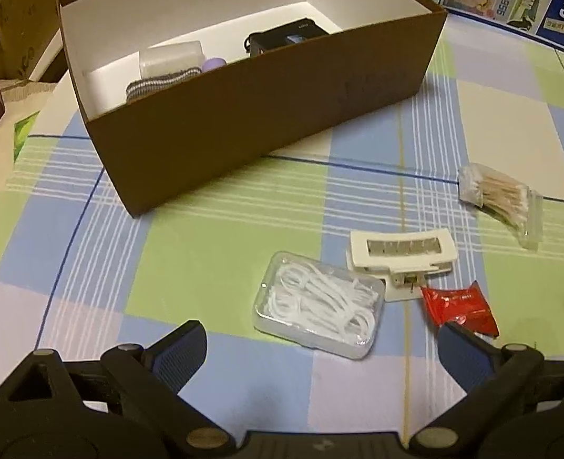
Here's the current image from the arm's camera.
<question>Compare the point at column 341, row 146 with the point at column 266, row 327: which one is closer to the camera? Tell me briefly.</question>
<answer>The point at column 266, row 327, it seems.</answer>
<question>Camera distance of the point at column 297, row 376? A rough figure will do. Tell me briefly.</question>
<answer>27 cm, roughly.</answer>
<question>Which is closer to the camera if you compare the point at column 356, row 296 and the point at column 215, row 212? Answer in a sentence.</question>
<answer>That would be the point at column 356, row 296.</answer>
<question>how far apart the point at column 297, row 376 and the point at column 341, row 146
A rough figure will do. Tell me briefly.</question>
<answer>Roughly 22 cm.</answer>
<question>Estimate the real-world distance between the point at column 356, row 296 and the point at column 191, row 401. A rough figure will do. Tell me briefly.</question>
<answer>Straight line: 14 cm.</answer>
